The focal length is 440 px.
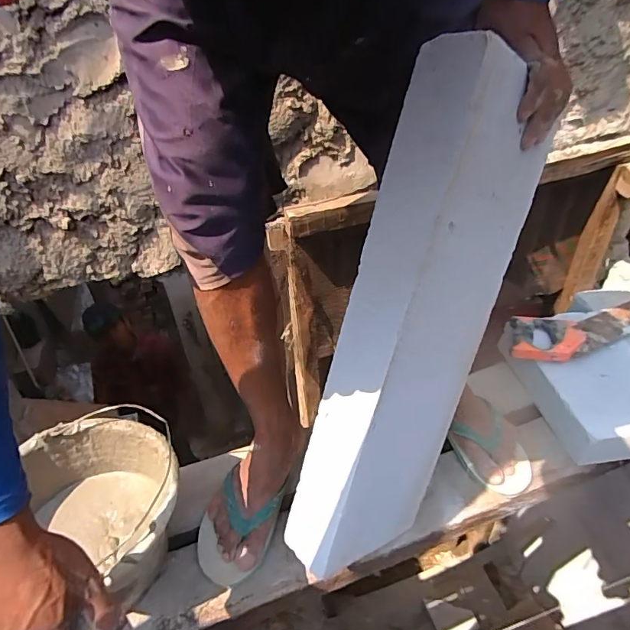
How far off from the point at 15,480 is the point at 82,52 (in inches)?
26.69

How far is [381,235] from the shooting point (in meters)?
0.46

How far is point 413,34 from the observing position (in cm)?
44.8

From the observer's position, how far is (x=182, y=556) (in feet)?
2.08

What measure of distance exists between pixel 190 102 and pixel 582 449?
29.96 inches

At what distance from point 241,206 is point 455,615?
2.45m

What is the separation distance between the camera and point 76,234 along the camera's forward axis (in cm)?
86.5

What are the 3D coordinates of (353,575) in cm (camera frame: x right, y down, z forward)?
(5.5, 37.1, 63.1)

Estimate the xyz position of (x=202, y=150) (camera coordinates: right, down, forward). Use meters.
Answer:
(-0.121, -0.176, 0.473)

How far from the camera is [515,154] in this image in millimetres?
473

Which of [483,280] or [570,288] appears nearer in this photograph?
[483,280]

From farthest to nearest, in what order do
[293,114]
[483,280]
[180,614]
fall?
[293,114]
[180,614]
[483,280]

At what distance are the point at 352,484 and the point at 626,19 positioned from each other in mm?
1159

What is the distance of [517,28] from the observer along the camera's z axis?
0.44m

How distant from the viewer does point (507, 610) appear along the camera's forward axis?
216.5cm

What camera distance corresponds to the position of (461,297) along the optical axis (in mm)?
508

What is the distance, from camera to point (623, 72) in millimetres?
1058

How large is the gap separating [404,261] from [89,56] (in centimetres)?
64.3

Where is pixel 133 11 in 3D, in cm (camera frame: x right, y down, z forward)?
(-17.9, -30.0, 43.4)

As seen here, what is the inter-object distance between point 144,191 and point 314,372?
0.65 meters

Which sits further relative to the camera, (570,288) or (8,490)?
(570,288)

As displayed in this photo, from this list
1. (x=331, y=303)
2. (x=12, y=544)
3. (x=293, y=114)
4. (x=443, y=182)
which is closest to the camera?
(x=12, y=544)

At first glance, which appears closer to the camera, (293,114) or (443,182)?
(443,182)
